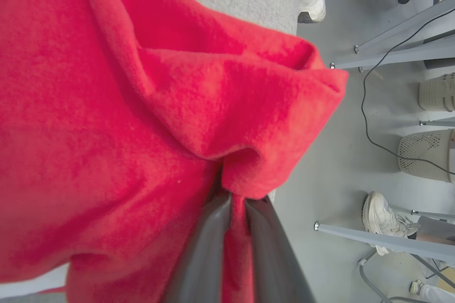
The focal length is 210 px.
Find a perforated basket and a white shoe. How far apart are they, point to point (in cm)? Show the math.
Perforated basket: pixel (440, 99), depth ~ 126.8 cm
White shoe: pixel (311, 16), depth ~ 54.6 cm
Gap across the image ~ 114.2 cm
Depth gap = 126.8 - 54.6 = 72.2 cm
Total distance = sqrt(gap across the image**2 + depth gap**2) = sqrt(114.2**2 + 72.2**2) = 135.1 cm
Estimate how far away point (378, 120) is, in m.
1.141
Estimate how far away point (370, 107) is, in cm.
110.0
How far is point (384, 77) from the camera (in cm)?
115.9
